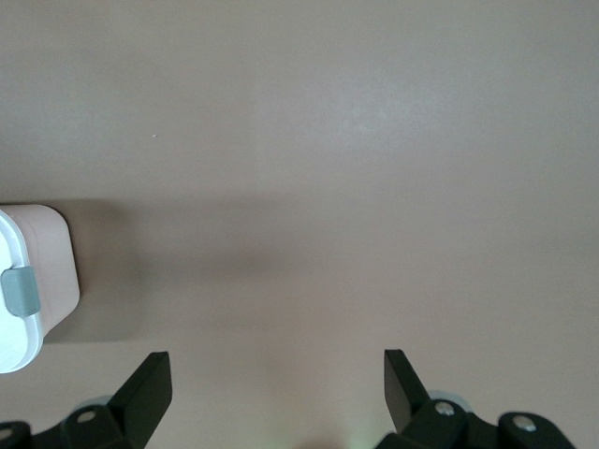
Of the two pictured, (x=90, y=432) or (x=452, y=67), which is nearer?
(x=90, y=432)

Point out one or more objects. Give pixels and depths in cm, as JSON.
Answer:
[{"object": "box", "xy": [33, 281], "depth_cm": 47.8}]

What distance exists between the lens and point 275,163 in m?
0.58

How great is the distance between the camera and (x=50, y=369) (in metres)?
0.67

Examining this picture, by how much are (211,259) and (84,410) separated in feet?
1.69

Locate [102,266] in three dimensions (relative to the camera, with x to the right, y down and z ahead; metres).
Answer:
(-0.343, 0.069, 0.620)

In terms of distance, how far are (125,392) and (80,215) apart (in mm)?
582

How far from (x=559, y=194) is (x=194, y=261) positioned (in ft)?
2.00

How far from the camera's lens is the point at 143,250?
0.61 meters

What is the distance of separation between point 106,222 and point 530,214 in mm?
700

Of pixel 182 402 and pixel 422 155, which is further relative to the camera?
pixel 182 402

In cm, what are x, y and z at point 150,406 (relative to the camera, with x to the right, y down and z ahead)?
(-5.5, 6.6, 13.0)

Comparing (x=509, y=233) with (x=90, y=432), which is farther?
(x=509, y=233)

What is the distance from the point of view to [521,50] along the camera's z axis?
0.53m

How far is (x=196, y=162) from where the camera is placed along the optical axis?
58.0cm

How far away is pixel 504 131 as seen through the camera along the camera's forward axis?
0.56 m

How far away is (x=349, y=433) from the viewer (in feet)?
2.24

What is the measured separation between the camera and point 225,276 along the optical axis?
62.0cm
